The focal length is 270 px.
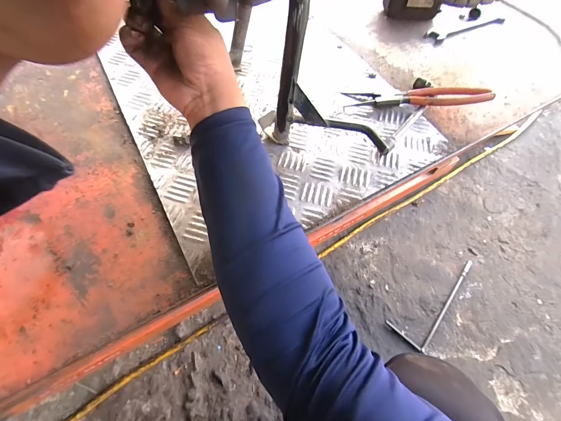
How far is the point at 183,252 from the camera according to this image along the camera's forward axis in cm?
30.0

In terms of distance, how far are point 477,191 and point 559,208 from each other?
24.7 cm

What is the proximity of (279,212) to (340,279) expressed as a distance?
528 millimetres

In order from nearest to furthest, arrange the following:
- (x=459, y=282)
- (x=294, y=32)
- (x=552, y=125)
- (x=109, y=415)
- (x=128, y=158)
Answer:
1. (x=294, y=32)
2. (x=128, y=158)
3. (x=109, y=415)
4. (x=459, y=282)
5. (x=552, y=125)

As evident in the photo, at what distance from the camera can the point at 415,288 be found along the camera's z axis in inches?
27.50

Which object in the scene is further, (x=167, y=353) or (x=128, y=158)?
(x=167, y=353)

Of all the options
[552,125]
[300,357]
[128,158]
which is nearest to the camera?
[300,357]

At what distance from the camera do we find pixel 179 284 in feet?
0.940

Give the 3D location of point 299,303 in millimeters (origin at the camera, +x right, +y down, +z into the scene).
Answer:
(16, 77, 221)

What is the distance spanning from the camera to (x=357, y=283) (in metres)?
0.702

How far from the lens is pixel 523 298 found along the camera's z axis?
0.702m

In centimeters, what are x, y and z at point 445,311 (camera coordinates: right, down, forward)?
(41.4, 25.4, 67.1)

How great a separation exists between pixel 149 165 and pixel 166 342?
475 mm

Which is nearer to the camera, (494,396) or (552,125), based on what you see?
(494,396)

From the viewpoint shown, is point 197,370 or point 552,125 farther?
point 552,125

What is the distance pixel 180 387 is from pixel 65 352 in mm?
421

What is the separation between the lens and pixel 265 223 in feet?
0.754

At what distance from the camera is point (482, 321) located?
2.179ft

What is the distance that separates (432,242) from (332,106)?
1.829ft

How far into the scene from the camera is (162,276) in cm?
29.0

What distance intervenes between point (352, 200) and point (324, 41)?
0.334 m

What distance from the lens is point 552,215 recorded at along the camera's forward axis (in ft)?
2.686

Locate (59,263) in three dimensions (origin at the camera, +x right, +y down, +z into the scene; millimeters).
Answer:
(-242, 59, 293)
